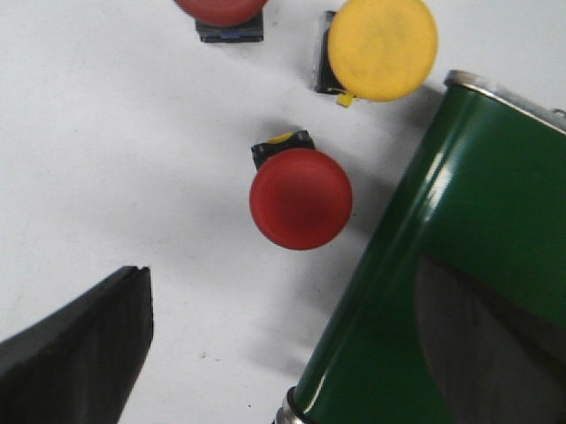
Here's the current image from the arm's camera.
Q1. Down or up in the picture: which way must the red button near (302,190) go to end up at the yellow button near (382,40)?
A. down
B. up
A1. B

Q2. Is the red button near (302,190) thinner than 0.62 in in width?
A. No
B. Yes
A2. A

